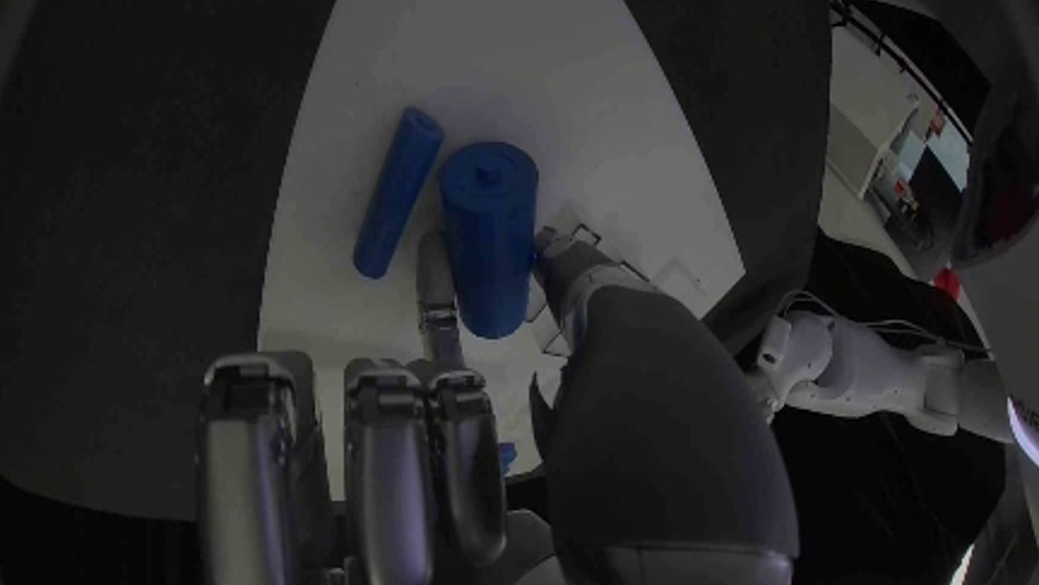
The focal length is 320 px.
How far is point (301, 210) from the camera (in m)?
0.10
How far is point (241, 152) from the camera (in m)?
0.08
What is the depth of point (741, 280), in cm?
30.9
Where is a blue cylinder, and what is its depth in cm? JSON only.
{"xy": [414, 148], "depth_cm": 8.7}
